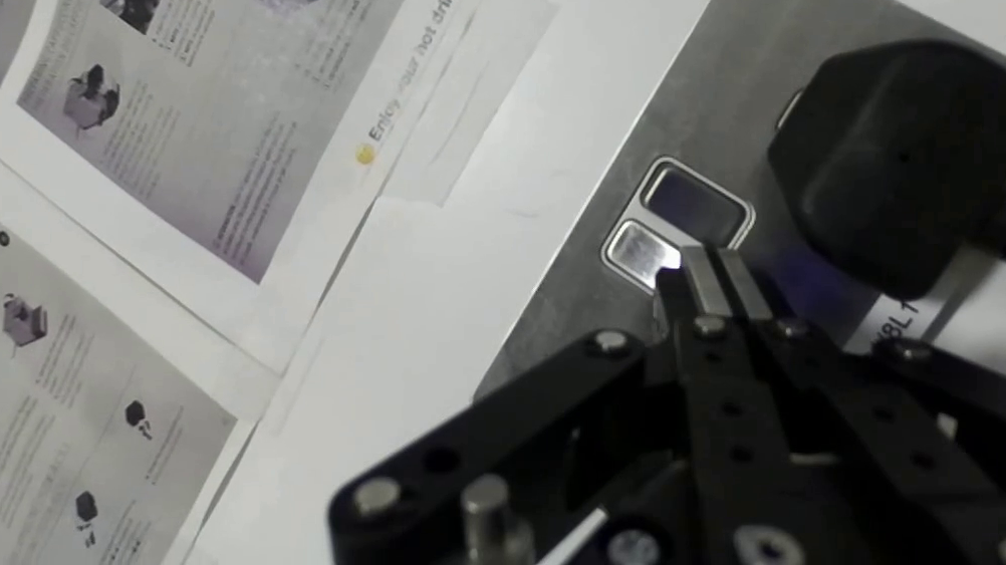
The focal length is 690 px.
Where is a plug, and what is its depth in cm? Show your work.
Location: (914, 124)
Edge pixels: (834, 264), (960, 46)
Size in pixels = sqrt((960 - 834)**2 + (264 - 46)**2) = 252 px
Physical size ~ 4.9 cm
Depth = focal length * physical size / size in pixels = 690 * 4.9 / 252 = 13.4 cm
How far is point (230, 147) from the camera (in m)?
0.22
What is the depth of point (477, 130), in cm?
19.3
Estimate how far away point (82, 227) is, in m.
0.24
